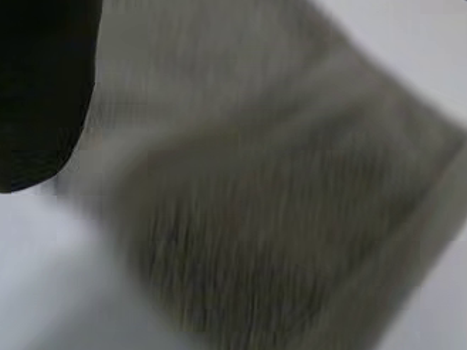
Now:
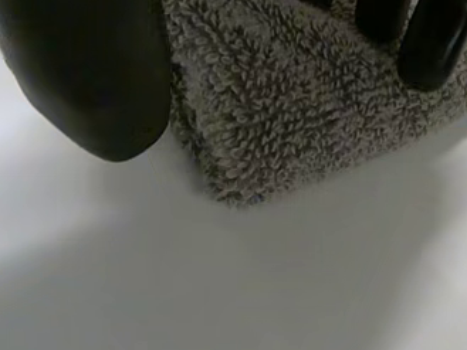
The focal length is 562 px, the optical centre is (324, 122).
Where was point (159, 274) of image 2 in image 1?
out of view
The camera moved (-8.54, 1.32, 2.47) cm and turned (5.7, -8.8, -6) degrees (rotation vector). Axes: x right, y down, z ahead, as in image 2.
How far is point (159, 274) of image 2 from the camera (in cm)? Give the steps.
In image 1: out of view, so can't triangulate
Depth ~ 17.3 cm
